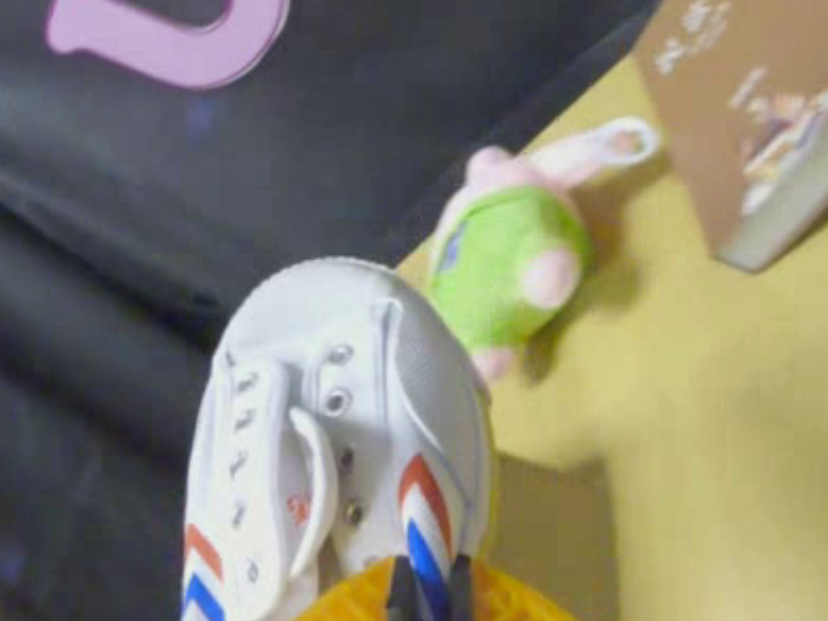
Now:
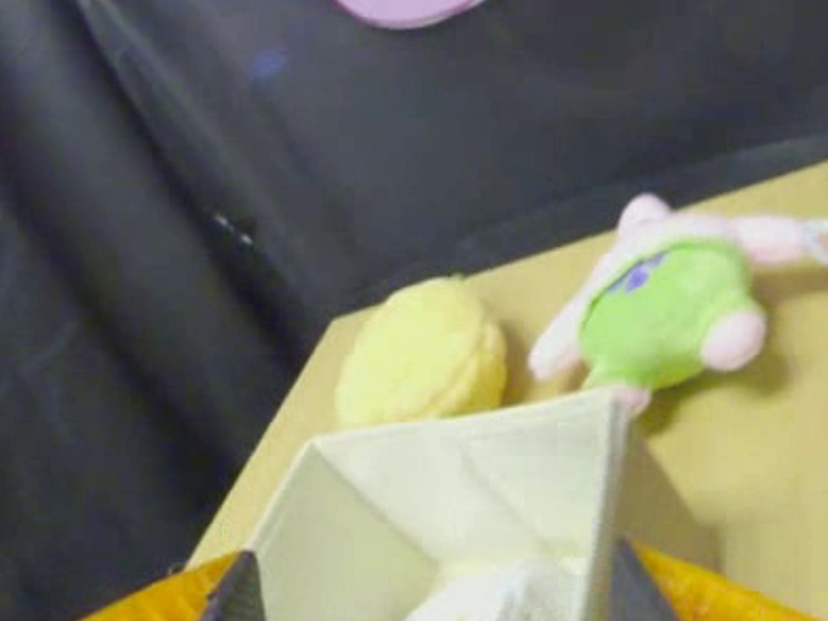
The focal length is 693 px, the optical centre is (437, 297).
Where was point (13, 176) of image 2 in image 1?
out of view
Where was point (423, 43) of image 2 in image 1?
[258, 86]
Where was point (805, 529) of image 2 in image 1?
[681, 435]
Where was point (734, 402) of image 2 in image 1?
[600, 324]
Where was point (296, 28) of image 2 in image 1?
[152, 120]
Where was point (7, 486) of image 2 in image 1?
[109, 591]
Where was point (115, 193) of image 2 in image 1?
[78, 317]
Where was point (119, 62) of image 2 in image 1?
[26, 206]
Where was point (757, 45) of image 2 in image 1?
out of view
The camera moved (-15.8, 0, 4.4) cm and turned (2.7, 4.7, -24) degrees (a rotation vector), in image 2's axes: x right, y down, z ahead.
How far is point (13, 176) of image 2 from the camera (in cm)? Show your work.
Same point in image 1: out of view, so can't triangulate
Depth by eye ≈ 81.7 cm
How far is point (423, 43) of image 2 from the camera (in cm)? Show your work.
Same point in image 1: (258, 86)
Lens distortion: too large to triangulate
Depth by eye ≈ 82.5 cm
